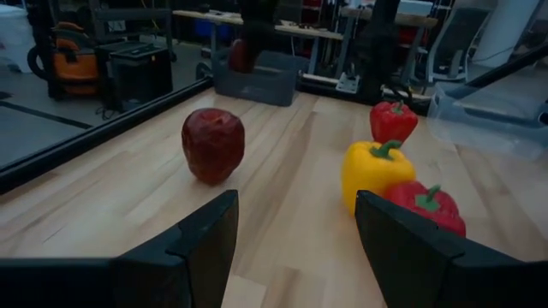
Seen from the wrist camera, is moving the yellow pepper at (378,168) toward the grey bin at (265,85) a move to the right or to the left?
left
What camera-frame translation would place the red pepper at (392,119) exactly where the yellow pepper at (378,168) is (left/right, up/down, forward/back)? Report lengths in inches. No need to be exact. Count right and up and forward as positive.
-3, -3, -6
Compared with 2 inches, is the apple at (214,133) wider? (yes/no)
yes
